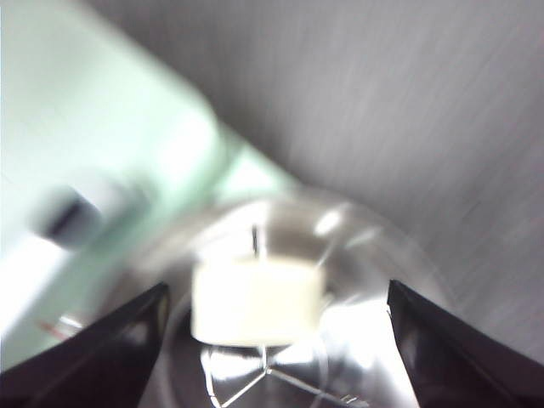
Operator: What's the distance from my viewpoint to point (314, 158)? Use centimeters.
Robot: 30.8 cm
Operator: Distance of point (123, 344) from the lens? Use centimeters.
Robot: 9.2 cm
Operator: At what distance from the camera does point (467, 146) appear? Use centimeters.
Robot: 31.4 cm
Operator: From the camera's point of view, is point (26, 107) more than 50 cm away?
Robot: no
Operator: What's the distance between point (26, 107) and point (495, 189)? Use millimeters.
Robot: 329 mm
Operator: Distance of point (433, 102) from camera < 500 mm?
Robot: yes
